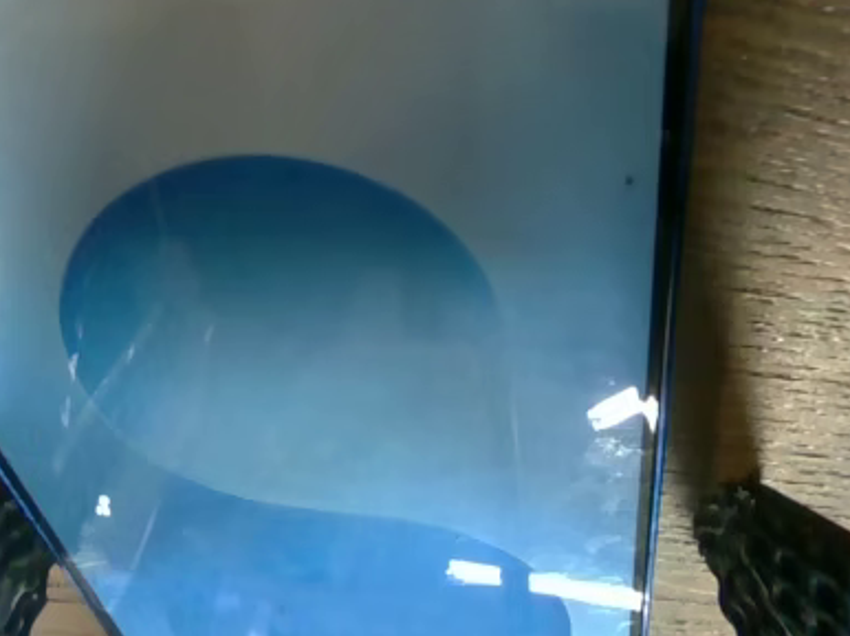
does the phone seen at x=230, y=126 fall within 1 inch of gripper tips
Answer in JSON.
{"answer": false}
